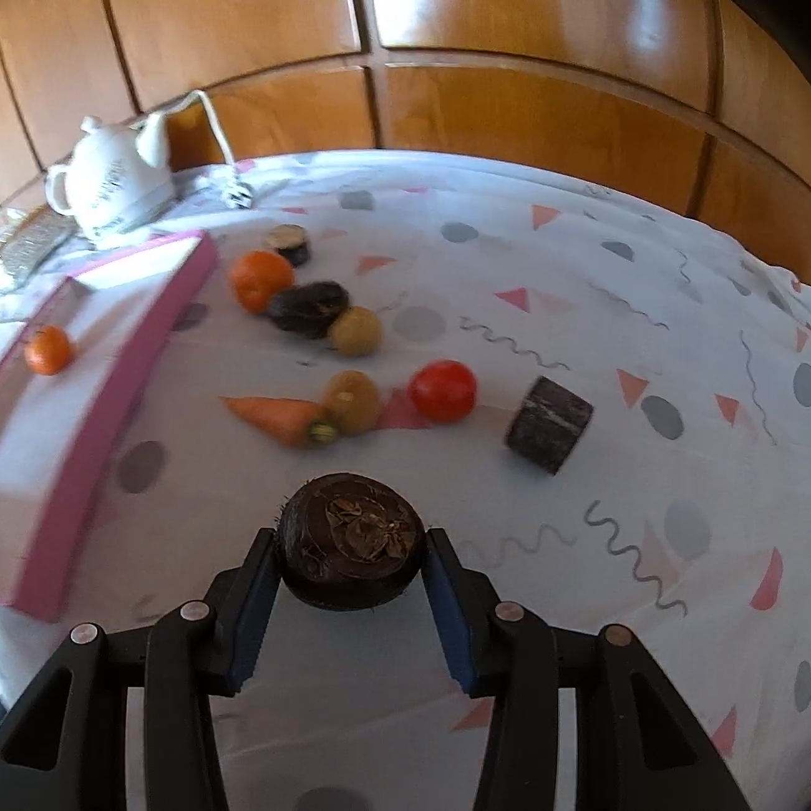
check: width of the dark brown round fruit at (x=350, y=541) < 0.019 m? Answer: Nope.
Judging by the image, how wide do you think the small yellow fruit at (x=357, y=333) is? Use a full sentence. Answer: For the small yellow fruit at (x=357, y=333), the width is 2.7 cm.
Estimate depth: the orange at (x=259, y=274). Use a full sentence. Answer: The distance from the camera to the orange at (x=259, y=274) is 21.2 cm.
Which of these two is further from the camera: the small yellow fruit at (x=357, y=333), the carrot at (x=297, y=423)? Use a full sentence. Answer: Of the small yellow fruit at (x=357, y=333) and the carrot at (x=297, y=423), the more distant from the viewpoint is the small yellow fruit.
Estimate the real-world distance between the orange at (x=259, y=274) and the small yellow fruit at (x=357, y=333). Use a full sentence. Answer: Taking depth into account, the orange at (x=259, y=274) and the small yellow fruit at (x=357, y=333) are 7.6 cm apart.
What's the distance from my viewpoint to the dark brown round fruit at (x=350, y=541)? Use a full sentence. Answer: From the viewpoint of this photo, the dark brown round fruit at (x=350, y=541) is 10.4 cm away.
